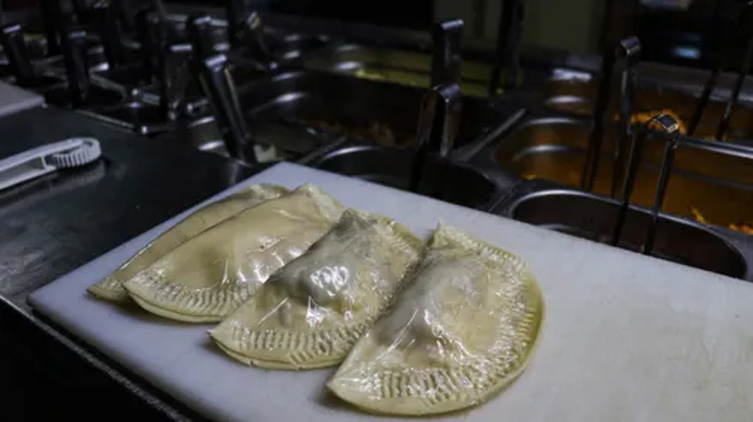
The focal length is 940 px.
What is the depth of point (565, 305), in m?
0.583
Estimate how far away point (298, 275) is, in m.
0.572
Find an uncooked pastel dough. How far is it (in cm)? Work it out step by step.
Position in the image: (234, 256)
Edges: (143, 308), (336, 201)
Size in pixels = √((336 - 143)² + (308 - 201)²) = 221 px
True size ≈ 14.0 cm
Distance from the camera = focal length × true size / size in pixels = 940 × 14.0 / 221 = 59.5 cm
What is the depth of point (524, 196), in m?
0.736
